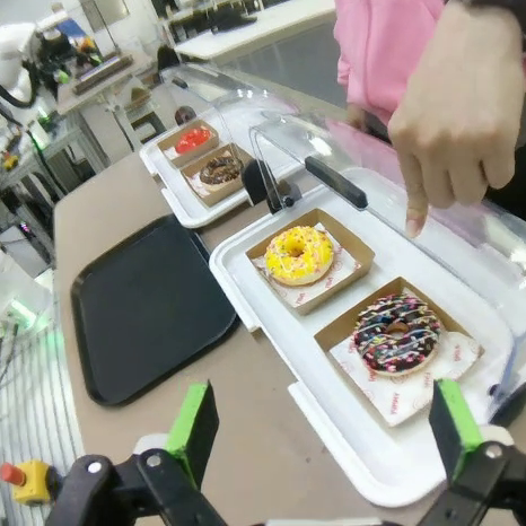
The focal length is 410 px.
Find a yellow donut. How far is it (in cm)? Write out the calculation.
Pixel: (300, 254)
Opposite edges: (265, 256), (332, 256)
Size in the image = 332 - 265 = 67 px
True size ~ 9.2 cm
Distance from the camera = focal length * true size / size in the image = 410 * 9.2 / 67 = 56.3 cm
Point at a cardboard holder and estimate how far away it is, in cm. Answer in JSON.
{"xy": [360, 252], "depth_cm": 53.8}
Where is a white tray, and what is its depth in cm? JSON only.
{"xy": [391, 464], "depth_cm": 35.9}
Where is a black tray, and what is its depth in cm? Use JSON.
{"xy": [152, 308], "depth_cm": 60.0}
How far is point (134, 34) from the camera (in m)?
4.273
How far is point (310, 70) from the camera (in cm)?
298.7
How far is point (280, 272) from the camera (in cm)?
53.5
